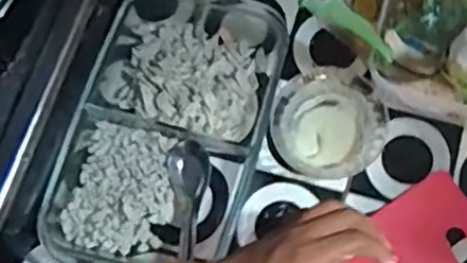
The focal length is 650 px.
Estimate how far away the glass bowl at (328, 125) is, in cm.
64.2
